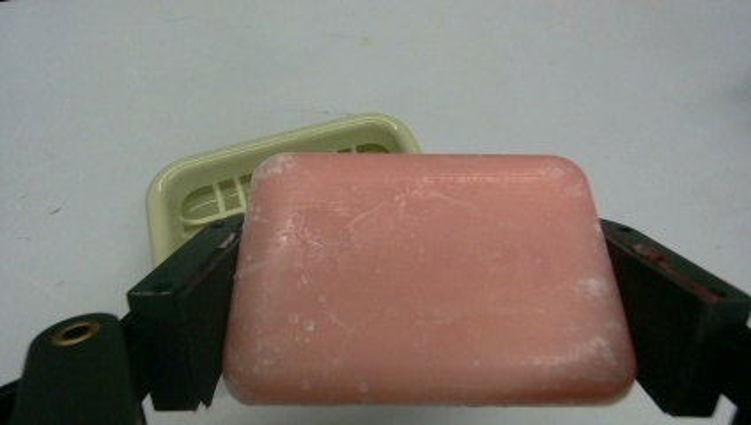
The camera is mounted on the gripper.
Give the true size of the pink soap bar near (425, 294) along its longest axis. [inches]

2.8 in.

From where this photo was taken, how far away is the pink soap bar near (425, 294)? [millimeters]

70 mm.

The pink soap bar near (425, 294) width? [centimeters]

4.8 cm.

